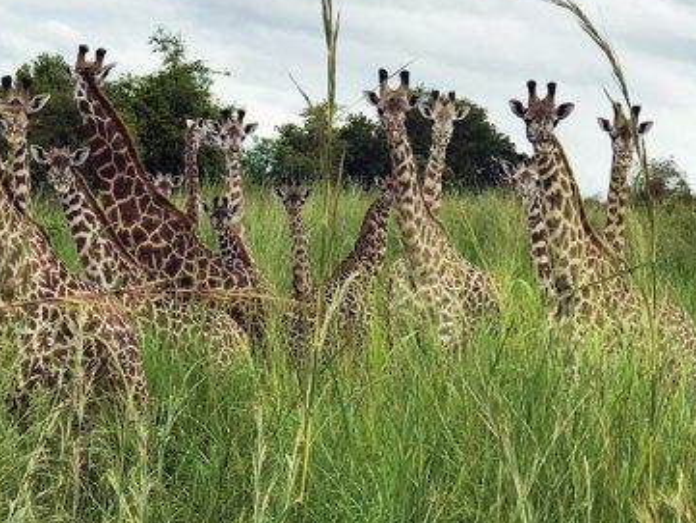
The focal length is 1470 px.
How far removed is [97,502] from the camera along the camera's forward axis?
3.94 meters

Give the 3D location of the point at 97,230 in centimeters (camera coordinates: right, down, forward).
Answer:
(-95, -12, 557)

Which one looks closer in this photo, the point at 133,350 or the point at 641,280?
the point at 641,280

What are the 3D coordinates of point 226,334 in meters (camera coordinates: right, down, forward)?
(-0.45, 0.27, 5.46)

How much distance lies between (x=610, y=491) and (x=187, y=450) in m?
1.43

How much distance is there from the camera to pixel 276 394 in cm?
383

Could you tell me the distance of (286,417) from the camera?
12.5ft

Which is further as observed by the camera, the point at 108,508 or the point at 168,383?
the point at 168,383

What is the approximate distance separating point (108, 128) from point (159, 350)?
4.11 ft

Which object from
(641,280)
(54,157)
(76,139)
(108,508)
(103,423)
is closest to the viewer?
(641,280)

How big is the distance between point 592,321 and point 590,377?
140cm

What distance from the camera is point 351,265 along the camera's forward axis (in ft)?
24.1

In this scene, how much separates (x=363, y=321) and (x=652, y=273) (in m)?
3.81

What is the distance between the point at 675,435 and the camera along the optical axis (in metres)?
3.59

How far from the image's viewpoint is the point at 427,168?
314 inches

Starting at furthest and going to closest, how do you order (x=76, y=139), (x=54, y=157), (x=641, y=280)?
(x=76, y=139) → (x=54, y=157) → (x=641, y=280)

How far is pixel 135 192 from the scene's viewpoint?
19.8 feet

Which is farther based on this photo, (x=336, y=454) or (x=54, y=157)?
(x=54, y=157)

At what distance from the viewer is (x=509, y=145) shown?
16806 mm

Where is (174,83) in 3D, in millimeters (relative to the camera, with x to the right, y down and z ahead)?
(-1639, -1672, 13887)

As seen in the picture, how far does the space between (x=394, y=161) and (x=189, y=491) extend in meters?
2.73

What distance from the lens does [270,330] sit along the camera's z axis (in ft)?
14.1

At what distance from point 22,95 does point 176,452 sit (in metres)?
1.60
